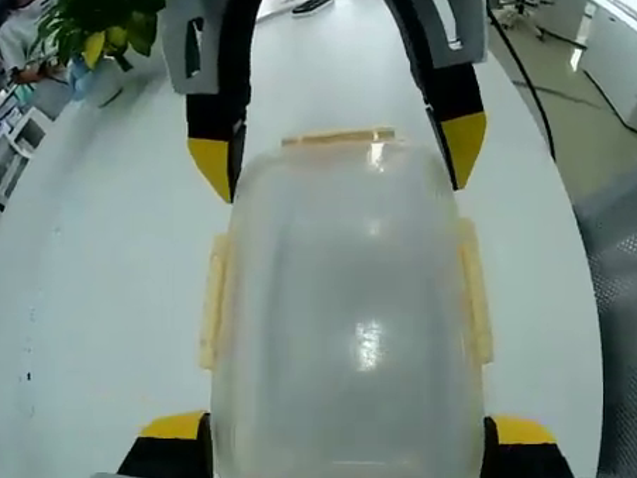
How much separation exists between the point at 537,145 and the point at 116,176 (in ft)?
1.565

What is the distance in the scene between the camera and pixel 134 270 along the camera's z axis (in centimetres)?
23.4

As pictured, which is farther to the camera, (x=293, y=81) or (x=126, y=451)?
(x=293, y=81)

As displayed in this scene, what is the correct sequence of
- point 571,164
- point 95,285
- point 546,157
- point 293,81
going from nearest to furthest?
point 546,157 < point 95,285 < point 293,81 < point 571,164

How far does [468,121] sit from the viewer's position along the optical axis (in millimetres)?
106

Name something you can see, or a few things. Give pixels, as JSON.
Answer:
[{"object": "container", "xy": [344, 312]}, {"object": "white counter", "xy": [88, 298]}]

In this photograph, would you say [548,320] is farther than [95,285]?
No

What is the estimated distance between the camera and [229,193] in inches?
5.89

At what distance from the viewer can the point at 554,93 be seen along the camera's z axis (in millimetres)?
1335

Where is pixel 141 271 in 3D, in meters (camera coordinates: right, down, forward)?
(-0.158, 0.023, 0.231)

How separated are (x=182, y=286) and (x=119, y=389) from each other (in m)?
0.108

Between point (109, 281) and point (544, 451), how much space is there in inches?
12.98

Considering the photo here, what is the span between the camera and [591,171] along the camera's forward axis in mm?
1034

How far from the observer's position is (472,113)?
0.340 feet

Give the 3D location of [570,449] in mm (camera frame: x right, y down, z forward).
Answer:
(161, 131, 102)

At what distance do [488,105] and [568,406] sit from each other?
28.6cm

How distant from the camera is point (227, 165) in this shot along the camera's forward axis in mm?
134

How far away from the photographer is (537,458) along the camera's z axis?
0.049 meters
